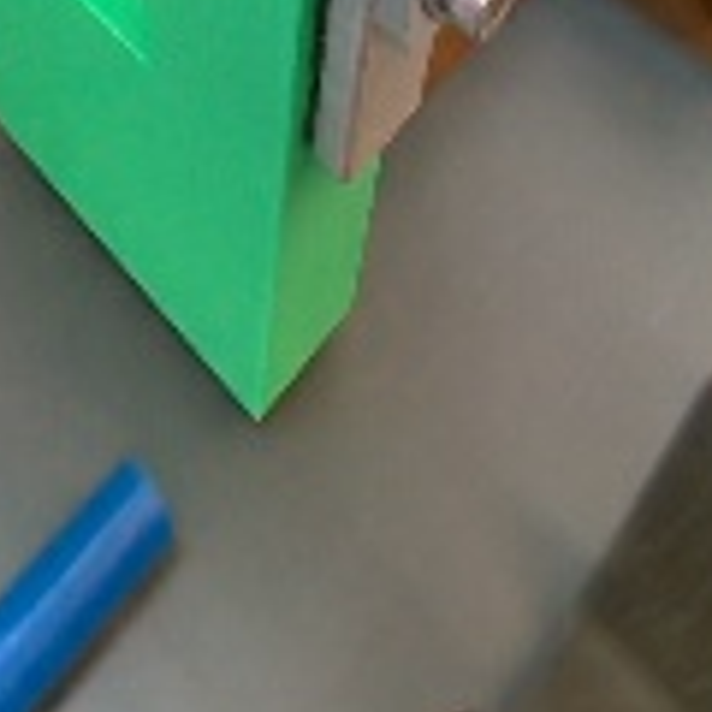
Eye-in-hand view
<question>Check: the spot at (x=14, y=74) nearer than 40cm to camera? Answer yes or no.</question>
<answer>Yes</answer>
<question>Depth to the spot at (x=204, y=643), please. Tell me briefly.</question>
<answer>Depth: 17.5cm.</answer>
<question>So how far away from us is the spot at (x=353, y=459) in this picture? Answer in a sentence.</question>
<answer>The depth is 19.4cm.</answer>
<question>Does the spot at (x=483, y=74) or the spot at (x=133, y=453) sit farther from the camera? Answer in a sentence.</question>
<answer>The spot at (x=483, y=74), it's more distant.</answer>
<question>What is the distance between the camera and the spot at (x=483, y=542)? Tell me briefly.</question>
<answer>19.0cm from the camera.</answer>
